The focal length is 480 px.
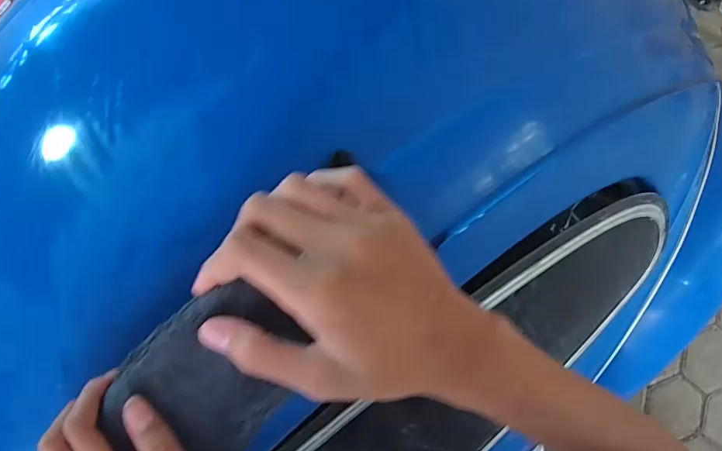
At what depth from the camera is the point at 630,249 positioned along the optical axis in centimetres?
45.4

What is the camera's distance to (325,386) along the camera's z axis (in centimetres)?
20.2

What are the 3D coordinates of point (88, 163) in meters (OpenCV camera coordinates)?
(-0.175, -0.046, 0.268)

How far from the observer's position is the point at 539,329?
420mm

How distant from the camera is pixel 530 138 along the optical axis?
320mm

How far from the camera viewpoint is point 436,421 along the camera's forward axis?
0.395 m

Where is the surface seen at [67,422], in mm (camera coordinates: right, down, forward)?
(-154, 89, 193)

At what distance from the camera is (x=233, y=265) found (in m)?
0.203

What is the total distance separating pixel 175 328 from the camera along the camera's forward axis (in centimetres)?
21.2

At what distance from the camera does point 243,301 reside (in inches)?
8.40

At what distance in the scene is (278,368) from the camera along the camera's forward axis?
0.201 m

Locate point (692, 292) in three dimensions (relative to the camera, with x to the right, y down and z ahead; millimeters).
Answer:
(582, 98, 689)
